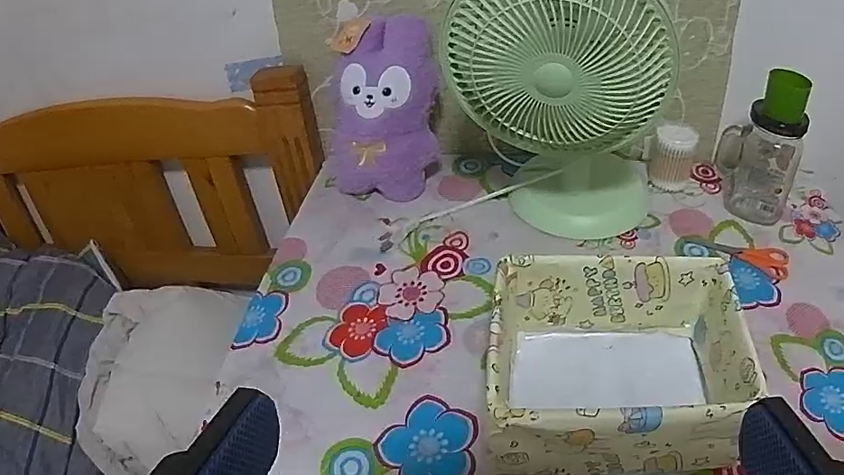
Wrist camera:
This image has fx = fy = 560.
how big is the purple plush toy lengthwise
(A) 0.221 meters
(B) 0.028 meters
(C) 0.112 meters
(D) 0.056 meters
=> A
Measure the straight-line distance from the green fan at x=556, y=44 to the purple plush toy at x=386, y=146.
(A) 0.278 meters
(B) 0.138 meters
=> A
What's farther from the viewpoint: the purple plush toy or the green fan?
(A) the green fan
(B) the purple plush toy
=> B
